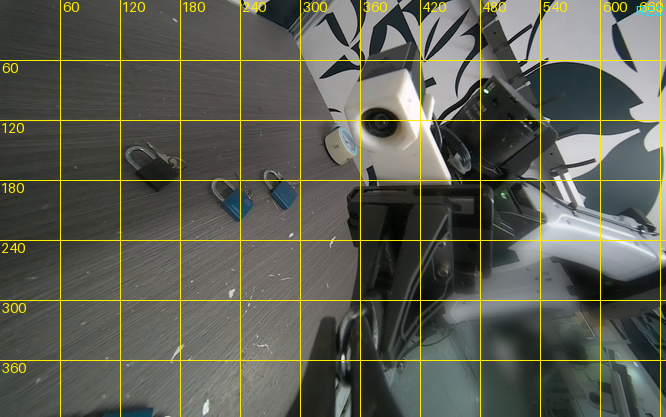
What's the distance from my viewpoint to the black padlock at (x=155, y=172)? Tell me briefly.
Close to 27.2 cm.

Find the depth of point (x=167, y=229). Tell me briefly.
I'd say 26.8 cm.

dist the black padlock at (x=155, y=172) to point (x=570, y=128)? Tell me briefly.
Estimated: 79.7 cm.

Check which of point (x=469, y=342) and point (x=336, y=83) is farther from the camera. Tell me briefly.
I think point (x=469, y=342).

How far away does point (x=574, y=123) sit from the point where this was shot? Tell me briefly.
That's 53.6 cm.

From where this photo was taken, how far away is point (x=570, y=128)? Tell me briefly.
I'd say 53.2 cm.

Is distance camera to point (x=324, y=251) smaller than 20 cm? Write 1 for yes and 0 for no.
0

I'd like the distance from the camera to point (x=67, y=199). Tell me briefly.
About 21.4 cm from the camera.

